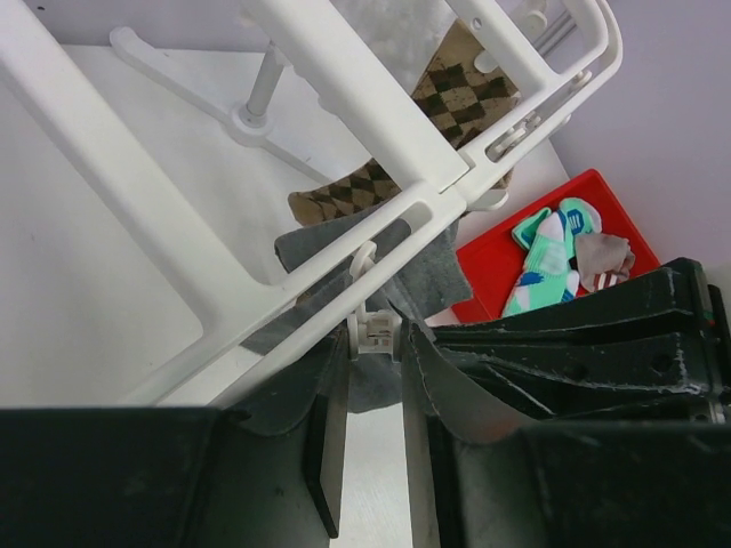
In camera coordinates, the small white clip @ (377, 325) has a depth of 14.4 cm.
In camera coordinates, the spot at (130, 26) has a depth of 54.1 cm.
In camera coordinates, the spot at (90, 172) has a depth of 10.4 cm.
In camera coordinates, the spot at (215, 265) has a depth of 11.1 cm.
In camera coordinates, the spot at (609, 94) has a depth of 84.7 cm.
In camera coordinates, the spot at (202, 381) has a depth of 46.3 cm.
